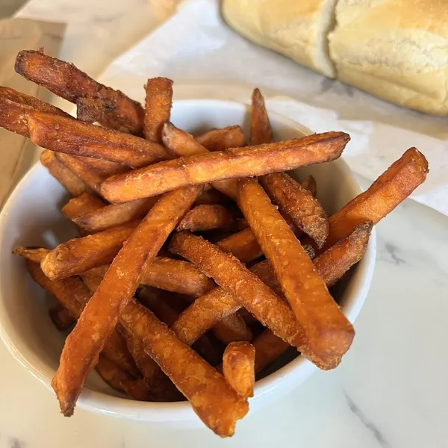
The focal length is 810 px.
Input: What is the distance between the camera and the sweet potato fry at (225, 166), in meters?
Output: 0.262 meters.
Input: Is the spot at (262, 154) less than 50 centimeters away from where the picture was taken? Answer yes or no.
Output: Yes.
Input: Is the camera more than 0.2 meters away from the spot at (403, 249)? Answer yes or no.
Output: Yes.
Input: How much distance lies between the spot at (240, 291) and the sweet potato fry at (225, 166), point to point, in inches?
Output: 1.7 inches.
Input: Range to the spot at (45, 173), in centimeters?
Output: 30.6 centimeters.
